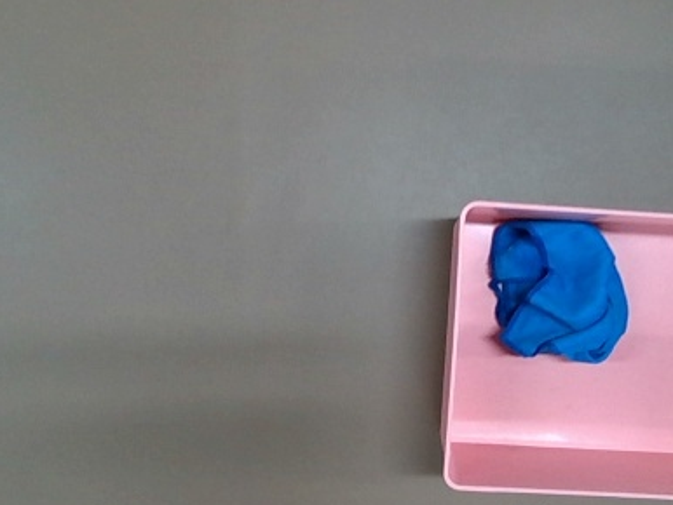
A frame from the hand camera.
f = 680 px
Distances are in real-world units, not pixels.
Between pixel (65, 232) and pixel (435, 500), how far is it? I'd say 17.7 inches.
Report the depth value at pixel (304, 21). 25.6 inches.
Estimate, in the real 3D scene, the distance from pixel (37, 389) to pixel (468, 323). Just about 17.0 inches.
